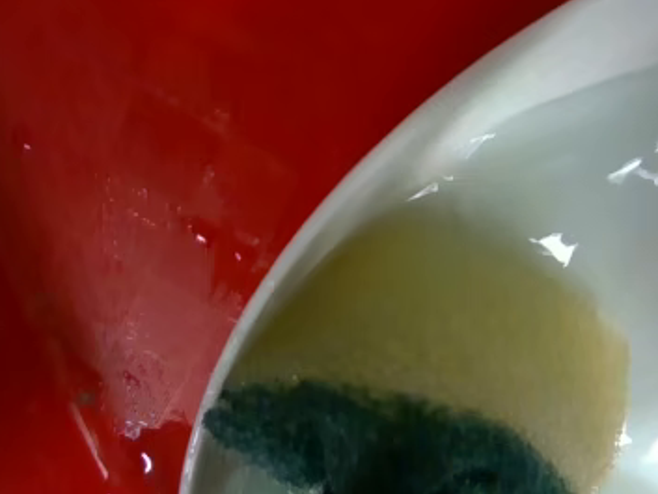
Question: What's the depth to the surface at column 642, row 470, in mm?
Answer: Its depth is about 91 millimeters.

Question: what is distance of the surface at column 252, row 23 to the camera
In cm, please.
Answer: It's 7.7 centimeters away.

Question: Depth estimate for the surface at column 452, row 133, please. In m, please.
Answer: Looks like 0.076 meters.

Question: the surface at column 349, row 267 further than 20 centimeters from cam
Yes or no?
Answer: No

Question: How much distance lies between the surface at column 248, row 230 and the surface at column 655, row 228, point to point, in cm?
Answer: Estimated: 5.5 centimeters.

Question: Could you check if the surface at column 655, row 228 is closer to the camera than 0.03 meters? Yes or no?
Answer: No

